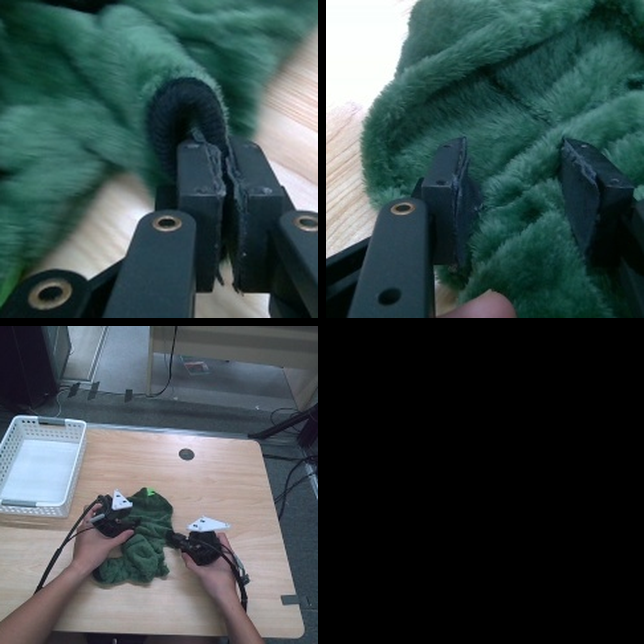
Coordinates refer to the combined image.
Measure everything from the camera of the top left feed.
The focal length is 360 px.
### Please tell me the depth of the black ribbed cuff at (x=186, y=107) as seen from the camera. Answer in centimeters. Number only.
10.3

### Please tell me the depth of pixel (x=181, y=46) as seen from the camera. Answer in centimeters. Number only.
14.0

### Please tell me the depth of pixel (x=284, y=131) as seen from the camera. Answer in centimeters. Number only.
13.0

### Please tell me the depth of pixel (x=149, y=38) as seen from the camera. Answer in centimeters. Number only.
13.5

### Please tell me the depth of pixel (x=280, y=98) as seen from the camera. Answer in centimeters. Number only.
13.4

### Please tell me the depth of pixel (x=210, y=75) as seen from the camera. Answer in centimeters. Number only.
14.0

